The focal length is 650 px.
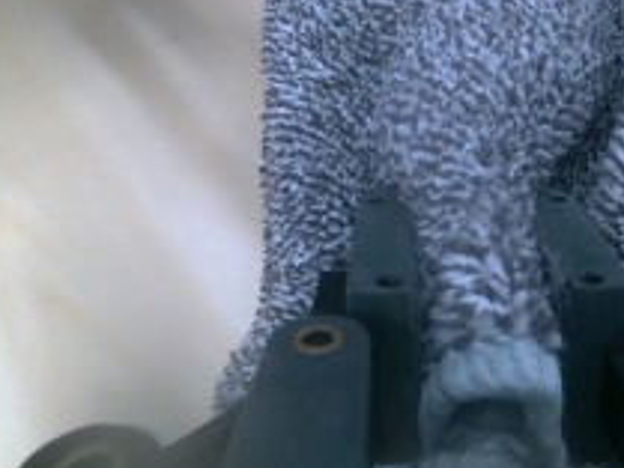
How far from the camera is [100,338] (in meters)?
0.195

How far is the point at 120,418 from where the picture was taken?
0.600ft

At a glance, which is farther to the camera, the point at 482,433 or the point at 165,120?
the point at 165,120

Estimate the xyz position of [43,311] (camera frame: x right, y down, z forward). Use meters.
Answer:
(-0.077, 0.022, 0.203)

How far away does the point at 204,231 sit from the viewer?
0.202 m

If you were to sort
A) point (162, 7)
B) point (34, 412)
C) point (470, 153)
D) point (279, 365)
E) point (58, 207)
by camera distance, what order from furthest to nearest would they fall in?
point (162, 7) > point (58, 207) > point (34, 412) > point (470, 153) > point (279, 365)

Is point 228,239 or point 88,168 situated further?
point 88,168

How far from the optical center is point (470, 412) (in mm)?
80

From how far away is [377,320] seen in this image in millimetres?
74

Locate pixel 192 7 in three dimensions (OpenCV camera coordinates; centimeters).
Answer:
(-4.3, -8.4, 24.5)

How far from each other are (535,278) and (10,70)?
0.229 m

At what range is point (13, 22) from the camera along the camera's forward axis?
0.263 meters

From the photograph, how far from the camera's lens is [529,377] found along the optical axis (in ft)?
0.239

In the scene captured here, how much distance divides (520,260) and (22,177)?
190mm

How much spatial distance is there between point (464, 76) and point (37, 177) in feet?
0.554

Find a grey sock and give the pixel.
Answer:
[520,67]

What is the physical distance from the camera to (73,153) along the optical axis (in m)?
0.227

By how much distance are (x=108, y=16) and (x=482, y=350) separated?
22.2 cm
